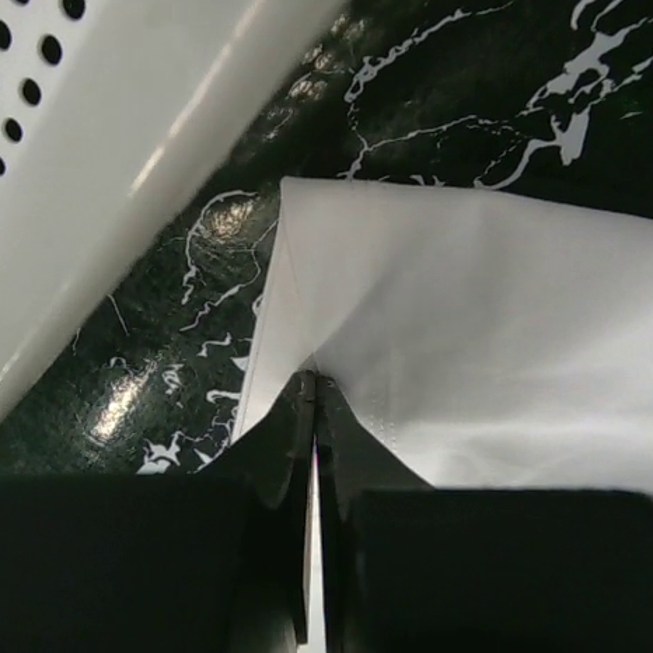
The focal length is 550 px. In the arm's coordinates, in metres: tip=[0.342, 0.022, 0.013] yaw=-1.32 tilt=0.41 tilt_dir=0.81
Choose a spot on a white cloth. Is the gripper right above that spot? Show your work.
White cloth: pixel (519, 331)
Where the gripper would land: (318, 388)
Gap right in the picture ~ 0.048 m
Gap up in the picture ~ 0.027 m
Picture right, in the arm's axes = (cos(yaw), sin(yaw)) = (cos(-1.32), sin(-1.32)) = (0.248, -0.969)
Picture up, in the arm's axes = (-sin(yaw), cos(yaw)) = (0.969, 0.248)
Move = gap right * picture right + gap up * picture up = 0.048 * (0.248, -0.969) + 0.027 * (0.969, 0.248) = (0.038, -0.040) m
New position = tip + move = (0.342, 0.022) + (0.038, -0.040) = (0.380, -0.018) m
Distance to move = sqrt(0.038**2 + (-0.040)**2) = 0.055 m
Lined up (within 0.02 m)? 0.055 >= 0.02, so no
